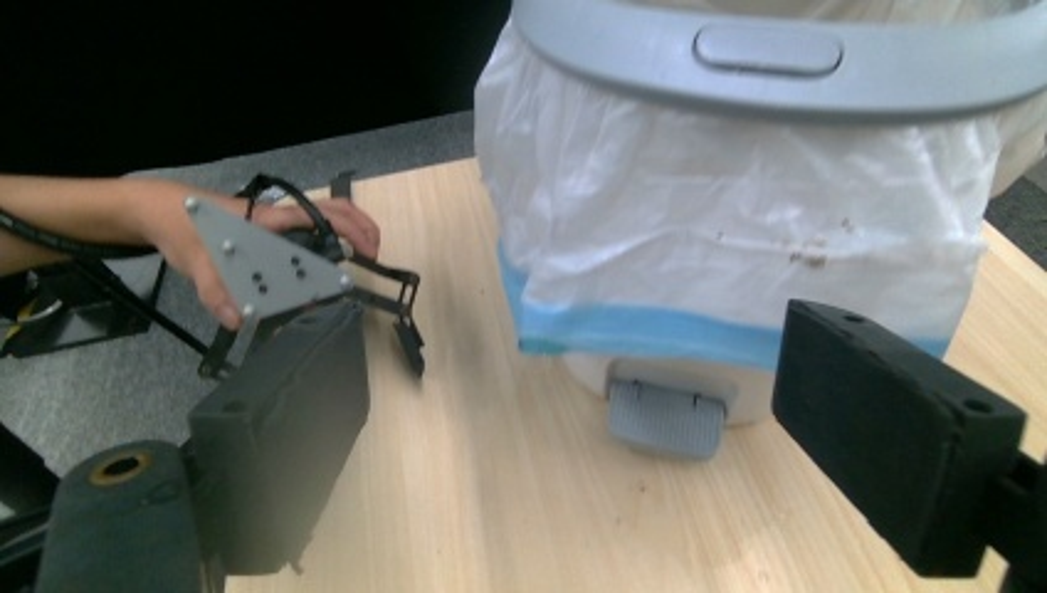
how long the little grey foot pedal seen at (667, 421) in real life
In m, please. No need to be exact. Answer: 0.06
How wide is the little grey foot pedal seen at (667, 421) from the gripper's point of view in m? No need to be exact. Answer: 0.04
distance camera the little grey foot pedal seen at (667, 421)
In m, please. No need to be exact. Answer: 0.32
